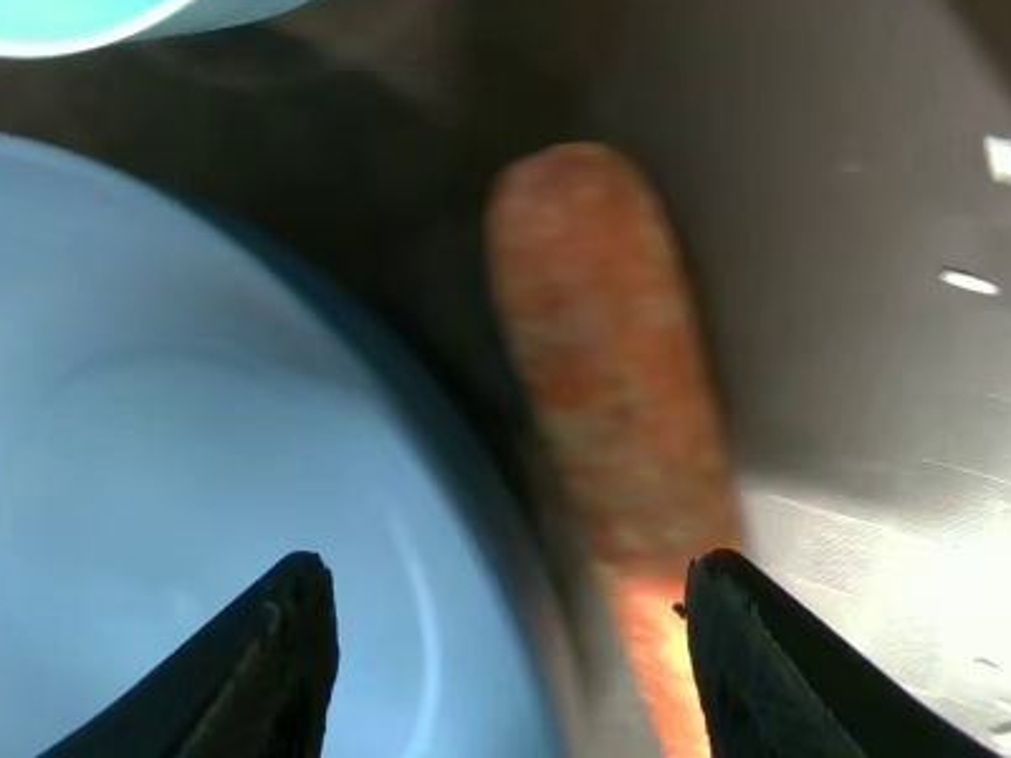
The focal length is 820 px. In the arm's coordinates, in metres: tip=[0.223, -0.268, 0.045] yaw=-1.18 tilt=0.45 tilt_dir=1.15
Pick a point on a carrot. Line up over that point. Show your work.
Carrot: pixel (590, 286)
Where the gripper would land: (557, 511)
Error right in the picture ≈ 0.005 m
Error up in the picture ≈ 0.034 m
Picture right, in the arm's axes = (cos(yaw), sin(yaw)) = (cos(-1.18), sin(-1.18)) = (0.381, -0.925)
Picture up, in the arm's axes = (-sin(yaw), cos(yaw)) = (0.925, 0.381)
Move = error right × picture right + error up × picture up = 0.005 × (0.381, -0.925) + 0.034 × (0.925, 0.381) = (0.033, 0.008) m
Target = tip + move = (0.223, -0.268) + (0.033, 0.008) = (0.256, -0.260) m
Length of the move = √(0.033² + 0.008²) = 0.034 m
Lined up before the move (within 0.02 m)? 0.034 ≥ 0.02, so no
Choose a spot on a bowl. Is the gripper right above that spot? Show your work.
Bowl: pixel (39, 415)
Where the gripper would land: (557, 511)
Error right in the picture ≈ -0.106 m
Error up in the picture ≈ 0.002 m
Picture right, in the arm's axes = (cos(yaw), sin(yaw)) = (cos(-1.18), sin(-1.18)) = (0.381, -0.925)
Picture up, in the arm's axes = (-sin(yaw), cos(yaw)) = (0.925, 0.381)
Move = error right × picture right + error up × picture up = -0.106 × (0.381, -0.925) + 0.002 × (0.925, 0.381) = (-0.039, 0.099) m
Target = tip + move = (0.223, -0.268) + (-0.039, 0.099) = (0.184, -0.169) m
Length of the move = √((-0.039)² + 0.099²) = 0.106 m
Lined up (within 0.02 m)? 0.106 ≥ 0.02, so no
